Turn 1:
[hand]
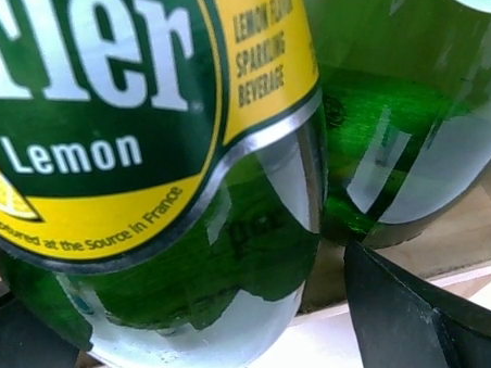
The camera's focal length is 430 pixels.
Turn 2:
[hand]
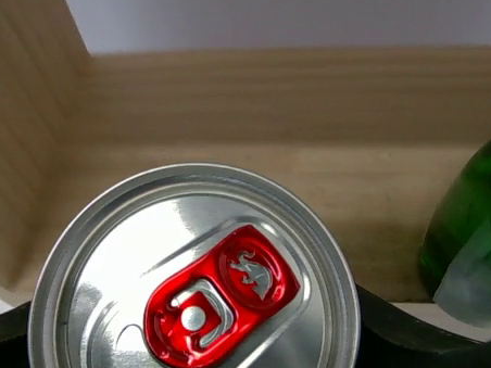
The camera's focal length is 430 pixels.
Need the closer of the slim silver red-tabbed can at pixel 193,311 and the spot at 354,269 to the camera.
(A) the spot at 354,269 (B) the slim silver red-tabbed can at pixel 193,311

B

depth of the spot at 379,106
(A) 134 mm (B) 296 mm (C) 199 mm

B

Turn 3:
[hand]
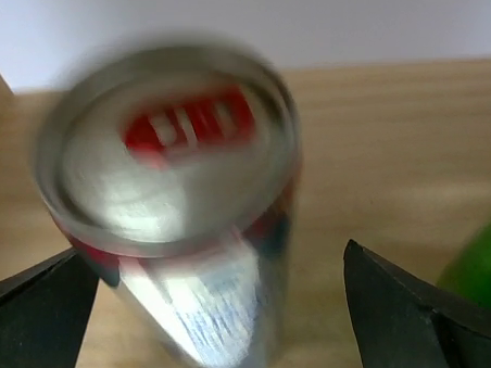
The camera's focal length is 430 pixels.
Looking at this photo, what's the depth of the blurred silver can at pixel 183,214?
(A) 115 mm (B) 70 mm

B

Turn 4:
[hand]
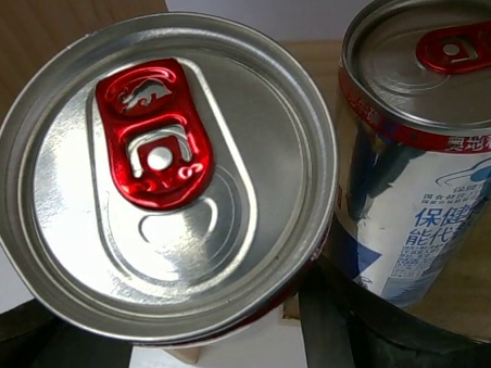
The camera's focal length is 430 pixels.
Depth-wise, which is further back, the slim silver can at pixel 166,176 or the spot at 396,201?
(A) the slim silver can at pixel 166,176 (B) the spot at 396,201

B

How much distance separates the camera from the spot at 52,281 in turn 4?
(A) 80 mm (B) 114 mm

A

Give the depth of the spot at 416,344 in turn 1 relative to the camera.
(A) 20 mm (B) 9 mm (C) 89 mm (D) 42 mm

C

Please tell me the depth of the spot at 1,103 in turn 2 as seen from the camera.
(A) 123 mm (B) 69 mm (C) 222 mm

C

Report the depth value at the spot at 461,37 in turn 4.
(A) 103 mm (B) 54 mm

A

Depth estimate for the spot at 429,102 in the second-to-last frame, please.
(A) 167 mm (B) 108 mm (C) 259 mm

C

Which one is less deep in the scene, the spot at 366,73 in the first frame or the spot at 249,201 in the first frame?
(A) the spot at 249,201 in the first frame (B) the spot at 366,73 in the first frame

A

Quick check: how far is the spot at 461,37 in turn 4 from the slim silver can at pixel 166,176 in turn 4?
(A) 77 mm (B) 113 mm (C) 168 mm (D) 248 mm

A

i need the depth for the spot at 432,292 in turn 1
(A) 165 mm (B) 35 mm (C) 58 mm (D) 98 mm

D

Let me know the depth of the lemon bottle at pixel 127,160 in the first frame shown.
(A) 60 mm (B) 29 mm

A

